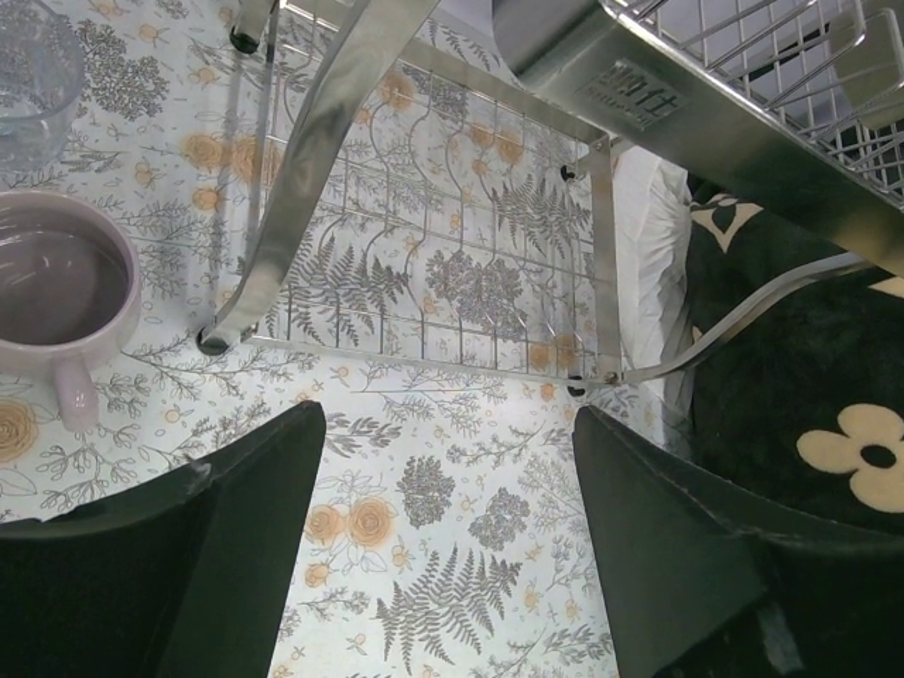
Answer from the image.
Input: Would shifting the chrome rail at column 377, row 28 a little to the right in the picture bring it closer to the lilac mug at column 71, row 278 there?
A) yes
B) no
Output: B)
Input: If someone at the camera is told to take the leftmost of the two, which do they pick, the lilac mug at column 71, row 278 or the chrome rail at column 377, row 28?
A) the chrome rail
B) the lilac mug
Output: B)
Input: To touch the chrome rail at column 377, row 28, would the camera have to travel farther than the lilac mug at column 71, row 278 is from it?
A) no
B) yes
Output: A)
